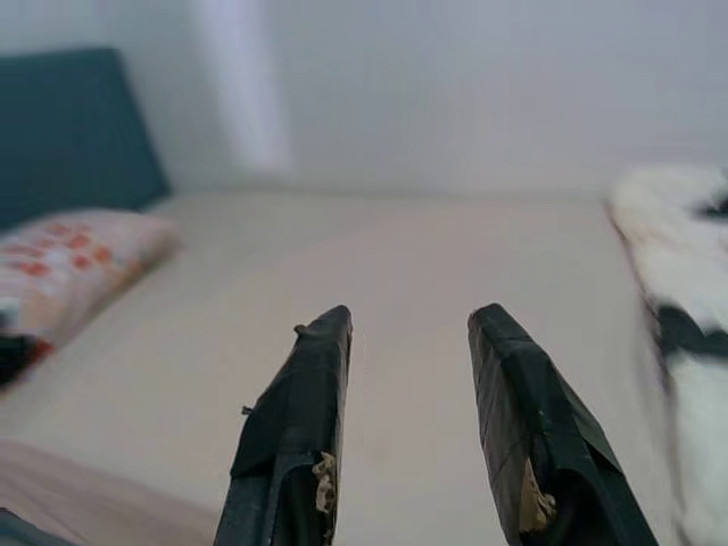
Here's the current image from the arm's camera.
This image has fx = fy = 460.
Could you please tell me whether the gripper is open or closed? The gripper is open.
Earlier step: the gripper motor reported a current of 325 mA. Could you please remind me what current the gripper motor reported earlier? The gripper motor reported a current of 325 mA.
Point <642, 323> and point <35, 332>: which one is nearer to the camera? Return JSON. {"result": "point <642, 323>"}
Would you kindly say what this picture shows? It shows a gripper's two dark fingers in front of what looks like a pale bed, with a patterned pillow on the left and a white item with dark patches on the right.
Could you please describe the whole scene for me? The view looks past two dark gripper fingers, which have worn, wrapped surfaces, towards a broad pale surface that looks like a bed, with a plain light wall behind it. On the left there is a dark teal panel with a white and orange-red patterned pillow in front of it. On the right there is a soft-looking white item with dark patches.
